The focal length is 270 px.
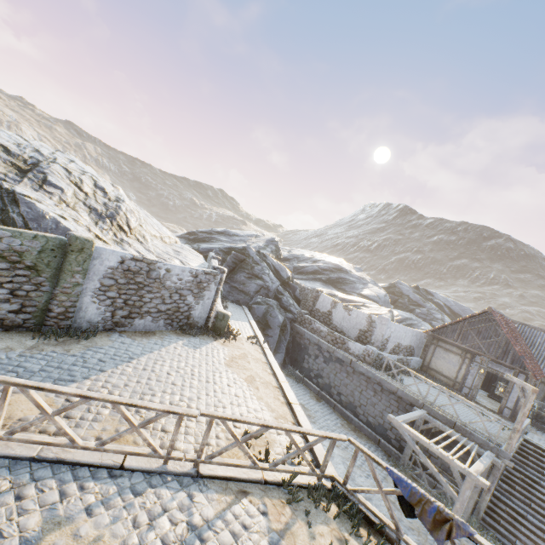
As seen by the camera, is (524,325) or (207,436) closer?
(207,436)

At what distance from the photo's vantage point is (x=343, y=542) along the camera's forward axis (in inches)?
201

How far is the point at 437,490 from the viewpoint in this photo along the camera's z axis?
1239 centimetres

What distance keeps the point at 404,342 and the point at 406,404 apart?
544 centimetres

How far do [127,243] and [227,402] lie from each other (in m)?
11.4

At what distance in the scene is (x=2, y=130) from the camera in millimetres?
16016

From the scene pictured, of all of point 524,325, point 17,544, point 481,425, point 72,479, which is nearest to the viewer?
point 17,544

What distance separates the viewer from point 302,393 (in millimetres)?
17875

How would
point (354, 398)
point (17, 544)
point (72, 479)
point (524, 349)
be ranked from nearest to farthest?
point (17, 544) → point (72, 479) → point (354, 398) → point (524, 349)

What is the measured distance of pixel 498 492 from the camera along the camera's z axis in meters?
12.3

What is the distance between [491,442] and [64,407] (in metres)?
16.0

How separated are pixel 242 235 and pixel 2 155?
2083 cm

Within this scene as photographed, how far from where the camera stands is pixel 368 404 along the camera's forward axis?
52.7 feet

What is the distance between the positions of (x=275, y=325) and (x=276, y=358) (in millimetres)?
2351

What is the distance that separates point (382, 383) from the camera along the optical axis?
15.8 metres

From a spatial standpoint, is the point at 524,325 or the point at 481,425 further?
the point at 524,325

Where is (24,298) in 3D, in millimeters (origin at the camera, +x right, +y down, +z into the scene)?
(-7337, 768, 8055)

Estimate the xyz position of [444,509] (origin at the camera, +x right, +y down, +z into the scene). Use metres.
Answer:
(3.23, 4.44, 5.10)

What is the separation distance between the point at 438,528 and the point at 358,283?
97.7ft

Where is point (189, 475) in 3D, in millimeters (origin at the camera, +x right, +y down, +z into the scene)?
(-1633, 3994, 5359)

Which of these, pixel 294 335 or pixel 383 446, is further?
pixel 294 335

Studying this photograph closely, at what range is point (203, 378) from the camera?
29.9 ft

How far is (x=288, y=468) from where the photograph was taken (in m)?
6.09
